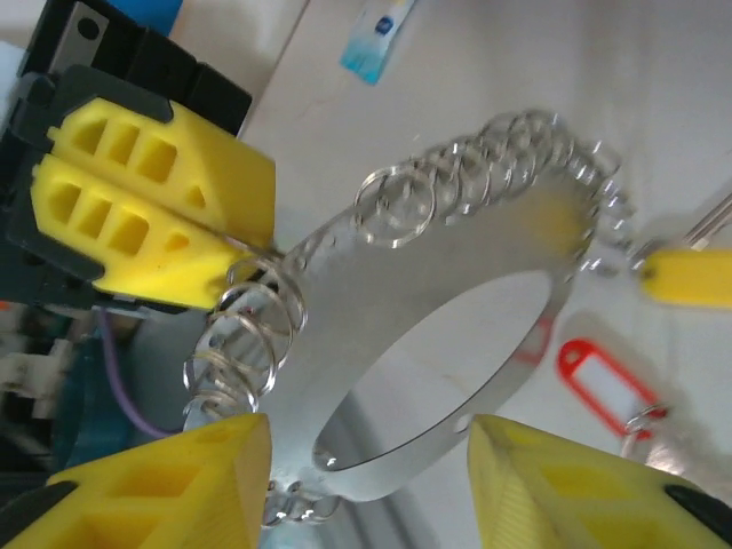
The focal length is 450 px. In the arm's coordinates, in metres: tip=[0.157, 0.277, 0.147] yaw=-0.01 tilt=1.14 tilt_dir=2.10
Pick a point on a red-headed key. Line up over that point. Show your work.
Red-headed key: pixel (606, 383)
Where the gripper would land: (625, 455)
Offset right in the picture ≈ -0.001 m
Offset up in the picture ≈ 0.028 m
Picture right, in the arm's axes = (cos(yaw), sin(yaw)) = (cos(-0.01), sin(-0.01)) = (1.000, -0.010)
Picture up, in the arm's axes = (-sin(yaw), cos(yaw)) = (0.010, 1.000)
Move = offset right × picture right + offset up × picture up = -0.001 × (1.000, -0.010) + 0.028 × (0.010, 1.000) = (-0.001, 0.028) m
Goal = tip + move = (0.157, 0.277) + (-0.001, 0.028) = (0.156, 0.305) m
Length of the move = √((-0.001)² + 0.028²) = 0.028 m
Lined up to begin with (within 0.02 m)? 0.028 ≥ 0.02, so no
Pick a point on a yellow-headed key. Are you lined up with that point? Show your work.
Yellow-headed key: pixel (686, 278)
Where the gripper would land: (625, 455)
Offset right in the picture ≈ 0.038 m
Offset up in the picture ≈ 0.061 m
Picture right, in the arm's axes = (cos(yaw), sin(yaw)) = (cos(-0.01), sin(-0.01)) = (1.000, -0.010)
Picture up, in the arm's axes = (-sin(yaw), cos(yaw)) = (0.010, 1.000)
Move = offset right × picture right + offset up × picture up = 0.038 × (1.000, -0.010) + 0.061 × (0.010, 1.000) = (0.039, 0.061) m
Goal = tip + move = (0.157, 0.277) + (0.039, 0.061) = (0.196, 0.338) m
Length of the move = √(0.039² + 0.061²) = 0.072 m
Lined up (within 0.02 m)? 0.072 ≥ 0.02, so no
